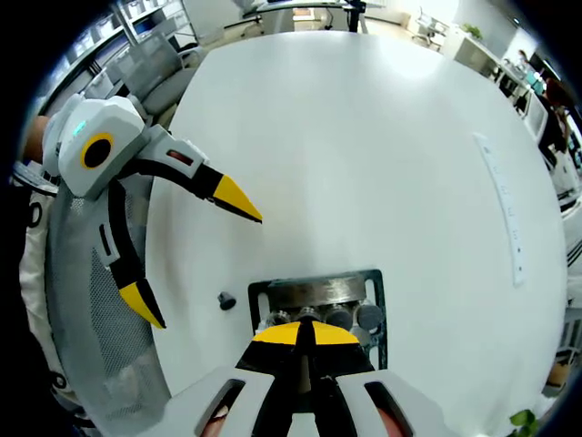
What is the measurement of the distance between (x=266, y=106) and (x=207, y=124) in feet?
0.320

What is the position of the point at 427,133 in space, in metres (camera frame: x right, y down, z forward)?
(0.203, -0.157, 0.230)

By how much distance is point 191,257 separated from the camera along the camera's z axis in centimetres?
20.3

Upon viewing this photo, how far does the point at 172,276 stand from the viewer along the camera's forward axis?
0.199 metres

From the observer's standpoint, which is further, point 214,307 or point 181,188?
point 181,188

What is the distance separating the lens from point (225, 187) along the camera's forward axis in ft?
0.471

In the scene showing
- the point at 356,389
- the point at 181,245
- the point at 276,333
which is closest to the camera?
the point at 356,389

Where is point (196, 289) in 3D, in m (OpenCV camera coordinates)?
(-0.120, 0.066, 0.195)

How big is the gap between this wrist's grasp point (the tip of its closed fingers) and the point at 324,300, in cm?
2.6

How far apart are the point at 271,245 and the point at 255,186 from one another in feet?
0.239

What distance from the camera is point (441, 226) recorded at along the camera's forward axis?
0.650 ft

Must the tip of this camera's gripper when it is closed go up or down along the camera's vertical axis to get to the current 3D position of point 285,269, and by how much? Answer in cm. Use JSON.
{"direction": "up", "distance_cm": 2.4}

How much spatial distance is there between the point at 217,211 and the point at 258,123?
138mm

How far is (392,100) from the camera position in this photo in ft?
0.808

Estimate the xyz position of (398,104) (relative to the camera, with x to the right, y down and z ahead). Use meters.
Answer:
(0.166, -0.216, 0.244)

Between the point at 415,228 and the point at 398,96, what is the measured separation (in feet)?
0.813

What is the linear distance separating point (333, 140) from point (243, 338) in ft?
0.851

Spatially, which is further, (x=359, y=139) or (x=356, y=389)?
(x=359, y=139)

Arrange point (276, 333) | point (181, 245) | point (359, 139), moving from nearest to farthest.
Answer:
1. point (276, 333)
2. point (181, 245)
3. point (359, 139)

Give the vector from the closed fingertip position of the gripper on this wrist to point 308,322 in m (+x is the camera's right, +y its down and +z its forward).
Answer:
(0.002, 0.002, 0.001)

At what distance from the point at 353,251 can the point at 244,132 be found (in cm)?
21.2

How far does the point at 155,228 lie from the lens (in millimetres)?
213

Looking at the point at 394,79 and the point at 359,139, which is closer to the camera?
the point at 359,139

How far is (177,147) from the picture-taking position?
126 millimetres

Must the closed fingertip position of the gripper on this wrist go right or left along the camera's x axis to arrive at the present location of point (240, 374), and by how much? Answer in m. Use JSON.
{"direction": "left", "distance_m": 0.025}

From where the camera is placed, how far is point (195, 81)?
287 millimetres

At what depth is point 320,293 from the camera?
148mm
